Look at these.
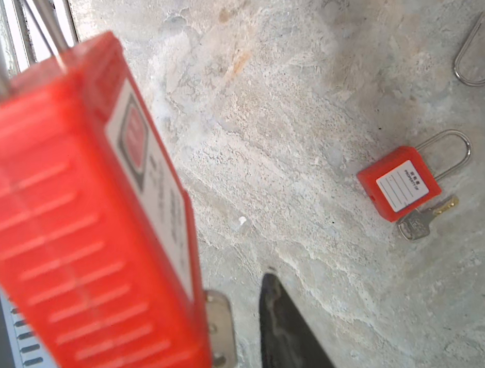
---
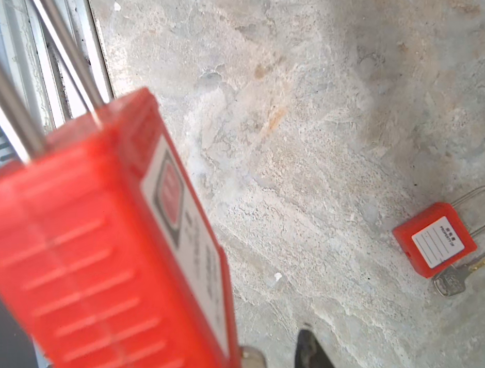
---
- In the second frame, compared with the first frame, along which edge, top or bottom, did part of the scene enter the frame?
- Top.
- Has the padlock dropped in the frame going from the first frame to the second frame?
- Yes.
